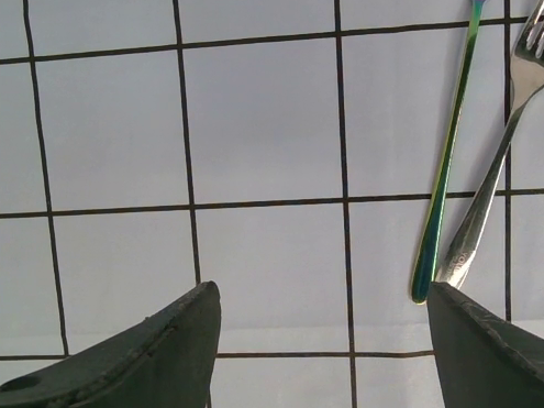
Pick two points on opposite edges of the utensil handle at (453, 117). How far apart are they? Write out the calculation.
Real span ≈ 15.2 cm
Opposite edges: (417, 303), (476, 2)
Span in the image = √((476 - 417)² + (303 - 2)²) = 307 px
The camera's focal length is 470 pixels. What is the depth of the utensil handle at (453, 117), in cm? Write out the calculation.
Depth = focal length · real span / span in the image = 470 · 15.2 / 307 = 23.3 cm
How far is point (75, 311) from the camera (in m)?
0.268
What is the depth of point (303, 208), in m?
0.249
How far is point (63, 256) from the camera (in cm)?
26.5
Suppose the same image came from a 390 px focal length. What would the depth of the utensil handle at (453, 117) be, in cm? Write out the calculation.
Depth = focal length · real span / span in the image = 390 · 15.2 / 307 = 19.3 cm
